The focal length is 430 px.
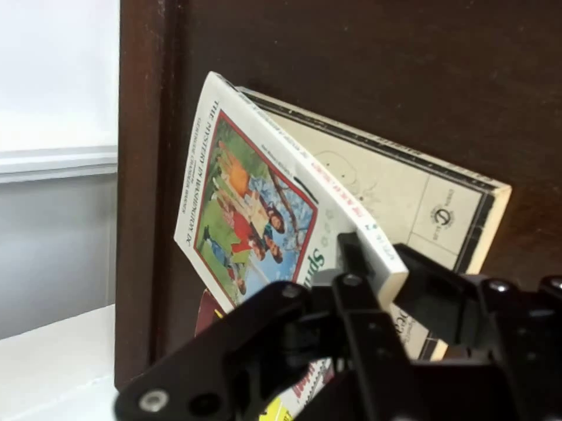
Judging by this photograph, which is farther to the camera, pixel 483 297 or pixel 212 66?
pixel 212 66

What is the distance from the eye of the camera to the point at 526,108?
172mm

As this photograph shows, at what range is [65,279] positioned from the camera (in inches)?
59.96

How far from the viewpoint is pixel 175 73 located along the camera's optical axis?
0.336m

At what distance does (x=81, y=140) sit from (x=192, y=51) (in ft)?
3.898

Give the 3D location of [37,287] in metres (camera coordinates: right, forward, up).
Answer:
(-0.809, 1.462, -0.257)

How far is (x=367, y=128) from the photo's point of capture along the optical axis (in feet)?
0.739

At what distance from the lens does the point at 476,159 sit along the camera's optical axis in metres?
0.189

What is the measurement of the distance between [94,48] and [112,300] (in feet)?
3.064

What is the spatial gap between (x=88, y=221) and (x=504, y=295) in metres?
1.560

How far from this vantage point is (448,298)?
0.119 metres

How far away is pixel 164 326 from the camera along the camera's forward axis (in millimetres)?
416

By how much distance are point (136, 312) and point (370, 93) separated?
30.6 cm

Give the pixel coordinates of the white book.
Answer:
[254,211]

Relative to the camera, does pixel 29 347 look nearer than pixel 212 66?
No

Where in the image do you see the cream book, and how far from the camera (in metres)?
[415,199], 0.203 metres

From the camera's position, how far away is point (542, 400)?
7.2 centimetres

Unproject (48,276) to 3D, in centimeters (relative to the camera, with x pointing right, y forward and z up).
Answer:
(-77.9, 147.3, -22.2)
